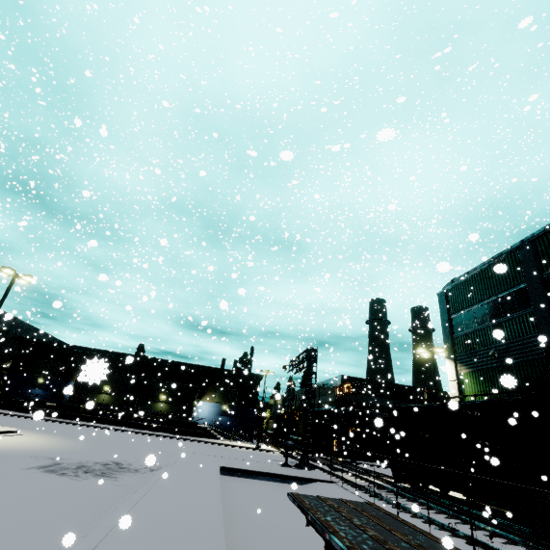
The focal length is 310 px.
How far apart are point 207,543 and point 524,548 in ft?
35.9

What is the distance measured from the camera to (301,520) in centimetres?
1141

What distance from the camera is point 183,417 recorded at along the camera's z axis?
43.0 m

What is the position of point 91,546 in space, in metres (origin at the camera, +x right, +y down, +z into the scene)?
(-3.43, 5.09, 5.59)

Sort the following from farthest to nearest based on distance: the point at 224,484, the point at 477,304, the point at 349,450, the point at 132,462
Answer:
1. the point at 349,450
2. the point at 477,304
3. the point at 132,462
4. the point at 224,484

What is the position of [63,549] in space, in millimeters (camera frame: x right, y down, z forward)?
(-4138, 5358, 5806)

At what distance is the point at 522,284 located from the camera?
20.0 meters

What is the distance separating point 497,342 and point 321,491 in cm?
1491

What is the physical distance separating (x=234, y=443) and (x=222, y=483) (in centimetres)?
2611

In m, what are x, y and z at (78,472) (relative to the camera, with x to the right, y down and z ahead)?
(-8.27, 8.31, 12.55)

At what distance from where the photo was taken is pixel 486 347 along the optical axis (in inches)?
858

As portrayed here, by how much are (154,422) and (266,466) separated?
1013 inches

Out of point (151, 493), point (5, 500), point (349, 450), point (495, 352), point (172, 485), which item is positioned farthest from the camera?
point (349, 450)

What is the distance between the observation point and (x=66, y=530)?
22.6 ft

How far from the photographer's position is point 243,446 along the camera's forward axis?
37.1m

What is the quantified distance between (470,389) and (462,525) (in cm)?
1195

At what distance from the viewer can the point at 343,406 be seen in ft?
147

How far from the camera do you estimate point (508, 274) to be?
2123cm

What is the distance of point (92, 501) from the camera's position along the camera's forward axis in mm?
9178

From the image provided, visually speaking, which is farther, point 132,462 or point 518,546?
point 132,462

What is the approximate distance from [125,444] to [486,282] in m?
30.3

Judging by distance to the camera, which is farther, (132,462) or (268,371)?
(268,371)

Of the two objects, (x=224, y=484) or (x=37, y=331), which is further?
(x=37, y=331)
